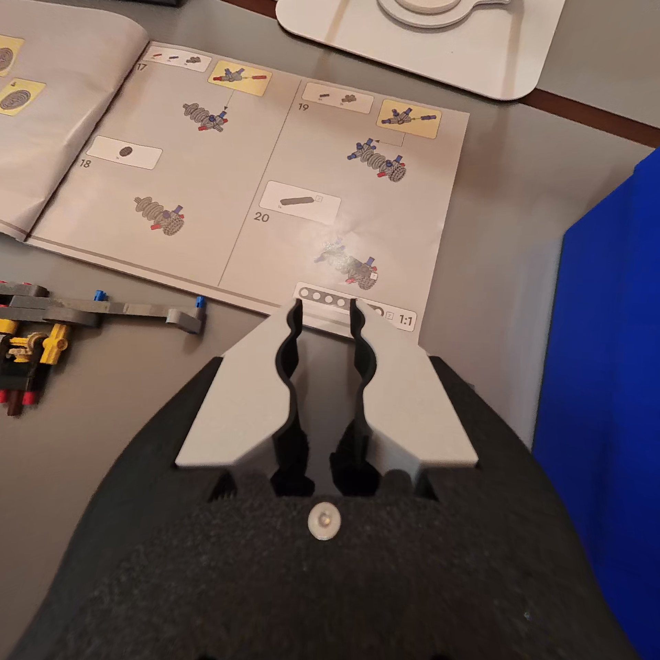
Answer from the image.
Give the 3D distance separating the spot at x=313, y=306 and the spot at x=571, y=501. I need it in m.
0.159 metres
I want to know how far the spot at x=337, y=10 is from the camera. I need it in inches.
It's roughly 9.3 inches from the lens.
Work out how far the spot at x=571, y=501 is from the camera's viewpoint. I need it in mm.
Looks like 123 millimetres.
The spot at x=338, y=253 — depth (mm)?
Somewhere near 185 millimetres.
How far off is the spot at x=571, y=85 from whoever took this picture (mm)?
224 millimetres or so.
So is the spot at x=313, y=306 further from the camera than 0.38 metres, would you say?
Nope
